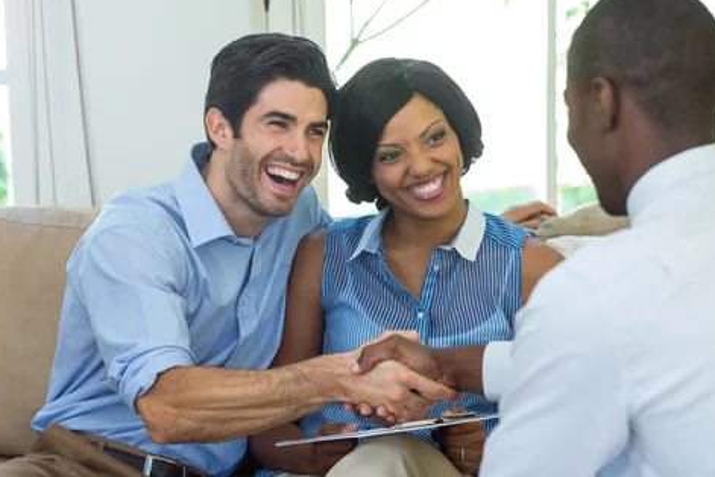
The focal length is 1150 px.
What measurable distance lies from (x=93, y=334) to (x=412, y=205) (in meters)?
0.66

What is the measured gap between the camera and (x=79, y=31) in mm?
3385

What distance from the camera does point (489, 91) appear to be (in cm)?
352

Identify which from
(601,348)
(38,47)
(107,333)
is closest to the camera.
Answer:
(601,348)

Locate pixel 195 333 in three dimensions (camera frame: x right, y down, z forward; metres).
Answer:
(-0.31, 0.18, 2.19)

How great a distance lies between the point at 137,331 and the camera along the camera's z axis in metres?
2.00

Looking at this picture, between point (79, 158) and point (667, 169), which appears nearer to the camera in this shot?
point (667, 169)

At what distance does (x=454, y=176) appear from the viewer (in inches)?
87.5

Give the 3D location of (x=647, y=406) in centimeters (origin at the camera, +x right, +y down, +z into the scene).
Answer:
(29, 17, 115)

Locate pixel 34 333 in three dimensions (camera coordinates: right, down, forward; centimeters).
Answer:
(-70, 21, 253)

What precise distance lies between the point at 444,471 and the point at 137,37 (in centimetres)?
187

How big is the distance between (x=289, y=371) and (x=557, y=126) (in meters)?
1.78

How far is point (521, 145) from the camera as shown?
3.52 meters

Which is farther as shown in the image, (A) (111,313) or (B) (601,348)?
(A) (111,313)

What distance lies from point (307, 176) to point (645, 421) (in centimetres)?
118

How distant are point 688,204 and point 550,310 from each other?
191 mm

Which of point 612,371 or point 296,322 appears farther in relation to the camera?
point 296,322

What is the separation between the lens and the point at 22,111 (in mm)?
3477

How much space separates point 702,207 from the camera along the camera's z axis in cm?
120

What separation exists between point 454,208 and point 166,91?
145cm

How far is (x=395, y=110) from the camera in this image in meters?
2.19

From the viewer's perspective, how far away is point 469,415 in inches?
79.7

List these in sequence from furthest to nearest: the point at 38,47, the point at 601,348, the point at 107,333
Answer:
the point at 38,47 > the point at 107,333 > the point at 601,348
